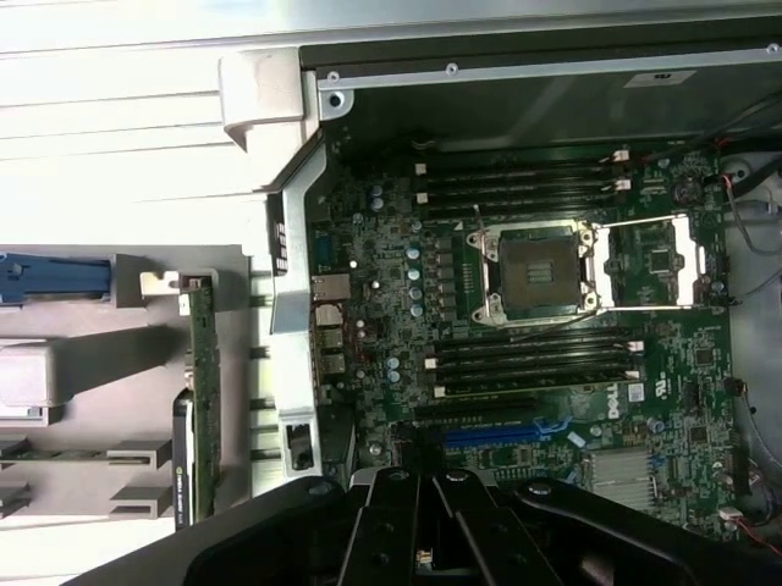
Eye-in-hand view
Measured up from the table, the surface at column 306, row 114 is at 0.162m.
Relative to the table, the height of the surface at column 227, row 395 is 0.000m.
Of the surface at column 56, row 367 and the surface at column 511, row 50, the surface at column 56, row 367 is lower.
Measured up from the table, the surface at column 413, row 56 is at 0.164m.
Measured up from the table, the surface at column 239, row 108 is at 0.163m.
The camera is 0.364m above the table.
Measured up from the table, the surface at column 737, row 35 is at 0.143m.
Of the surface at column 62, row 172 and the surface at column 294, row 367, the surface at column 62, row 172 is lower.
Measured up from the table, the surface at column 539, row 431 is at 0.016m.
